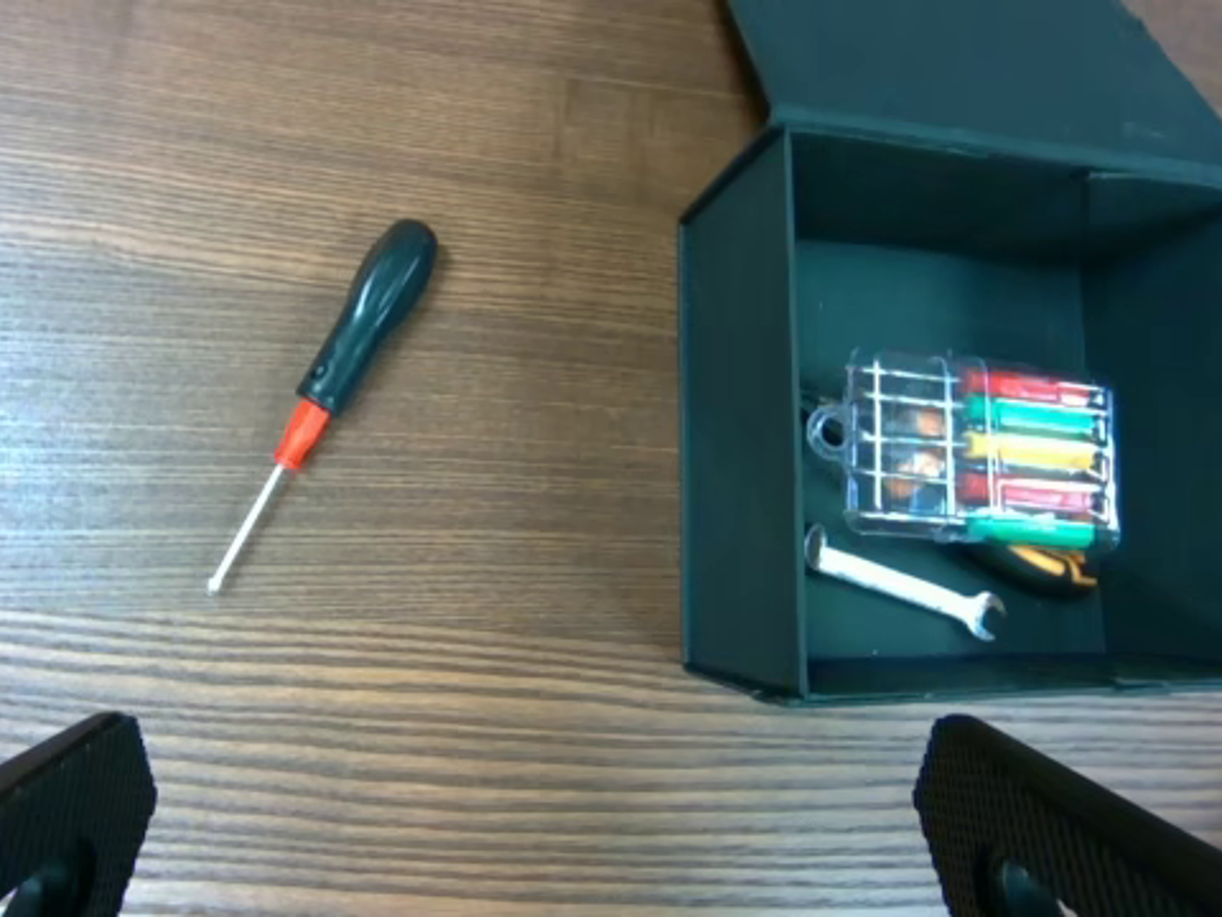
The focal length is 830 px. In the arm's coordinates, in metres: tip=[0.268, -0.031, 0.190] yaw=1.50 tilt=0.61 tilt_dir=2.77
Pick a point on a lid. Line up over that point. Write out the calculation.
Lid: pixel (1029, 77)
Spot straight below the gripper: (418, 623)
Offset right in the image ≈ 0.213 m
Offset up in the image ≈ 0.200 m
Image right, in the arm's axes = (cos(yaw), sin(yaw)) = (cos(1.50), sin(1.50)) = (0.071, 0.997)
Image up, in the arm's axes = (-sin(yaw), cos(yaw)) = (-0.997, 0.071)
Move = offset right × image right + offset up × image up = 0.213 × (0.071, 0.997) + 0.200 × (-0.997, 0.071) = (-0.184, 0.227) m
Goal = tip + move = (0.268, -0.031) + (-0.184, 0.227) = (0.084, 0.196) m
Length of the move = √((-0.184)² + 0.227²) = 0.292 m
Lined up before moving (within 0.02 m)? 0.292 ≥ 0.02, so no
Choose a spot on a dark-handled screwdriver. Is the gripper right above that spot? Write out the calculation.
Dark-handled screwdriver: pixel (395, 271)
Spot straight below the gripper: (418, 623)
Offset right in the image ≈ -0.013 m
Offset up in the image ≈ 0.121 m
Image right, in the arm's axes = (cos(yaw), sin(yaw)) = (cos(1.50), sin(1.50)) = (0.071, 0.997)
Image up, in the arm's axes = (-sin(yaw), cos(yaw)) = (-0.997, 0.071)
Move = offset right × image right + offset up × image up = -0.013 × (0.071, 0.997) + 0.121 × (-0.997, 0.071) = (-0.122, -0.004) m
Goal = tip + move = (0.268, -0.031) + (-0.122, -0.004) = (0.146, -0.035) m
Length of the move = √((-0.122)² + (-0.004)²) = 0.122 m
Lined up (within 0.02 m)? 0.122 ≥ 0.02, so no
